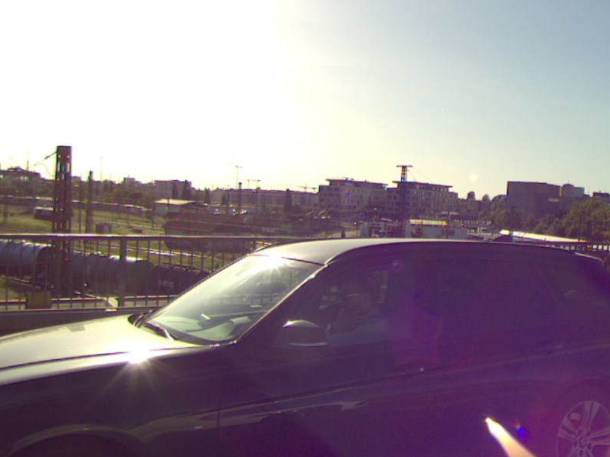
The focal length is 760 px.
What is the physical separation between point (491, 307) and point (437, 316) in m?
0.67

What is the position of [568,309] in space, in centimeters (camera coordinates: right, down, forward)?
(152, 45, 422)

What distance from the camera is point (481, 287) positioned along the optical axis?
4.51m

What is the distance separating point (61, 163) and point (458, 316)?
944 inches

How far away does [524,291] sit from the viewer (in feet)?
14.5

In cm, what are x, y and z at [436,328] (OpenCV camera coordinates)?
(68, 49, 380)

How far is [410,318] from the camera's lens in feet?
12.8

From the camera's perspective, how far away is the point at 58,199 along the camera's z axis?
85.3ft

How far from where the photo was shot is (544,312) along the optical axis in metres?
4.22

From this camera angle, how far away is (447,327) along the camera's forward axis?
3785mm

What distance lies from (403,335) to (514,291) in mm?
1093

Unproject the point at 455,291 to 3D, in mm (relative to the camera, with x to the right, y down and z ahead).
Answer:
(891, 361, 4383)

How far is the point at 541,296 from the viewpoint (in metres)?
4.23

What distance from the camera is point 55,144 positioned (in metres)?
25.7

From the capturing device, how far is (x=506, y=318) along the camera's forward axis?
4.30m

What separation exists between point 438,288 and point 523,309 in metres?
0.72
